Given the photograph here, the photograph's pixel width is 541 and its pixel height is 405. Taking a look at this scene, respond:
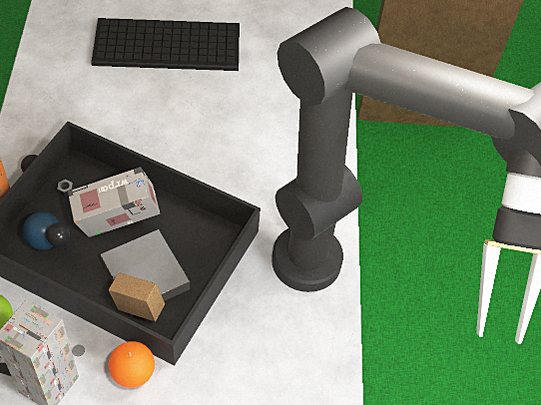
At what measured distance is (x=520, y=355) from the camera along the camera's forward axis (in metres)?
2.414

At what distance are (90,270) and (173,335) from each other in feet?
0.631

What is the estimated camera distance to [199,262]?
5.006 feet

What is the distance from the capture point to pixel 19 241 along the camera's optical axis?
5.008 feet

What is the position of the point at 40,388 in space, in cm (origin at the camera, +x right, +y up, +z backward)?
(-34.2, -27.6, -128.0)

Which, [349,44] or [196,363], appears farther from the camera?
[196,363]

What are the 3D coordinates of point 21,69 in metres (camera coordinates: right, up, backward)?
(-0.507, 0.271, -1.766)

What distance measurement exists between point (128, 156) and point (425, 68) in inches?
25.57

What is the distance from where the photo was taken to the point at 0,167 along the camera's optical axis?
1474 mm

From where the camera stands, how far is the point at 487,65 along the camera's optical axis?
2644mm

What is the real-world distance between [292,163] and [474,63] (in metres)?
1.172

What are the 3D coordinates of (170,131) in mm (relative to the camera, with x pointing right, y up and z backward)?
(-196, 139, -1697)

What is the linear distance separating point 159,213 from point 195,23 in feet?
1.675

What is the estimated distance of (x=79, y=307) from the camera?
142.0 centimetres

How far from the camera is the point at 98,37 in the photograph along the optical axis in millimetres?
1812

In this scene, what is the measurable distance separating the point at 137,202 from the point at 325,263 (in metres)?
0.340

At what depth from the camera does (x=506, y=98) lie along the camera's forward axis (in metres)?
1.123

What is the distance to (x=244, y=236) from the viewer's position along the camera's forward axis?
1489 millimetres

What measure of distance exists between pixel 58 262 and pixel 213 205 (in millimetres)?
291
